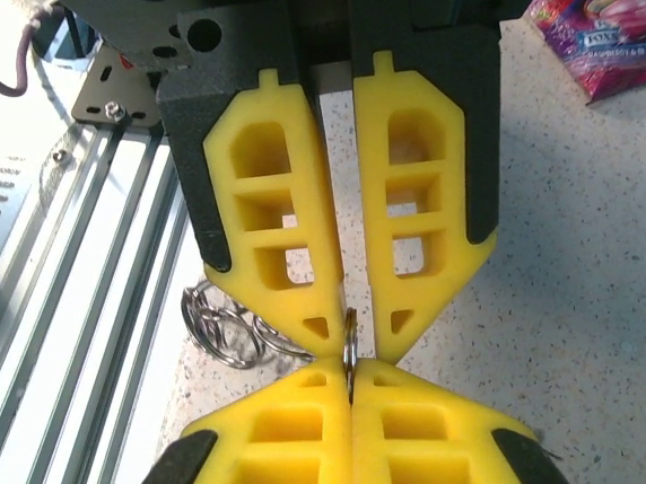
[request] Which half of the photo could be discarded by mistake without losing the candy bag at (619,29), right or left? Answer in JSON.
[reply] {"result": "left"}
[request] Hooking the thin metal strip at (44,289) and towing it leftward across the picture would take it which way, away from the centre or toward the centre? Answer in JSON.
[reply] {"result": "away from the centre"}
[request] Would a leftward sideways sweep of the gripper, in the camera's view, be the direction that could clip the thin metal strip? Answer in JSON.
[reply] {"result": "yes"}
